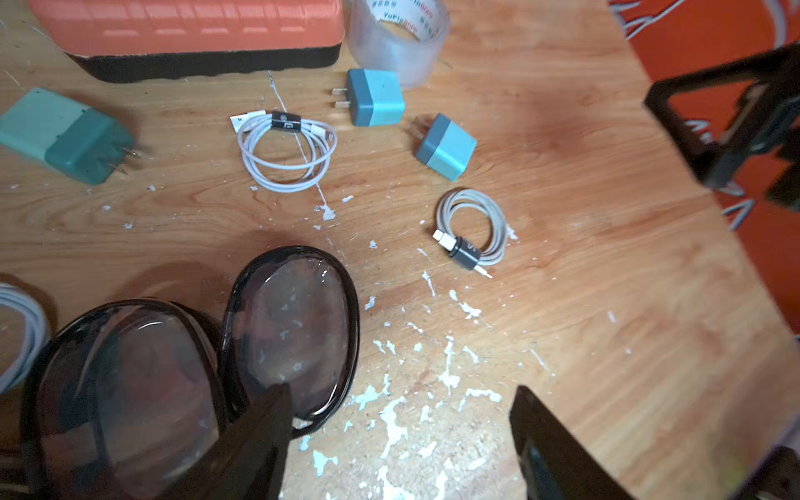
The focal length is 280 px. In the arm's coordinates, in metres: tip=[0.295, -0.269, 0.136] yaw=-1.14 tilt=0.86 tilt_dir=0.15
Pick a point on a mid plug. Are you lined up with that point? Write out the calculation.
Mid plug: at (446, 146)
Where the gripper would land if lowered vertically: (355, 373)
Error right in the image ≈ 0.068 m
Error up in the image ≈ 0.175 m
Image right, in the arm's axes = (cos(yaw), sin(yaw)) = (cos(-1.14), sin(-1.14)) = (0.418, -0.909)
Image up, in the arm's axes = (-sin(yaw), cos(yaw)) = (0.909, 0.418)
Move = error right × image right + error up × image up = 0.068 × (0.418, -0.909) + 0.175 × (0.909, 0.418) = (0.187, 0.011) m
Goal = tip + move = (0.295, -0.269) + (0.187, 0.011) = (0.482, -0.258) m
Length of the move = √(0.187² + 0.011²) = 0.187 m
Lined up (within 0.02 m)? 0.187 ≥ 0.02, so no
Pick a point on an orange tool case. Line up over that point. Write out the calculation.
Orange tool case: at (186, 34)
Where the gripper would land if lowered vertically: (355, 373)
Error right in the image ≈ -0.131 m
Error up in the image ≈ 0.203 m
Image right, in the arm's axes = (cos(yaw), sin(yaw)) = (cos(-1.14), sin(-1.14)) = (0.418, -0.909)
Image up, in the arm's axes = (-sin(yaw), cos(yaw)) = (0.909, 0.418)
Move = error right × image right + error up × image up = -0.131 × (0.418, -0.909) + 0.203 × (0.909, 0.418) = (0.130, 0.204) m
Goal = tip + move = (0.295, -0.269) + (0.130, 0.204) = (0.425, -0.065) m
Length of the move = √(0.130² + 0.204²) = 0.242 m
Lined up before moving (within 0.02 m)? 0.242 ≥ 0.02, so no
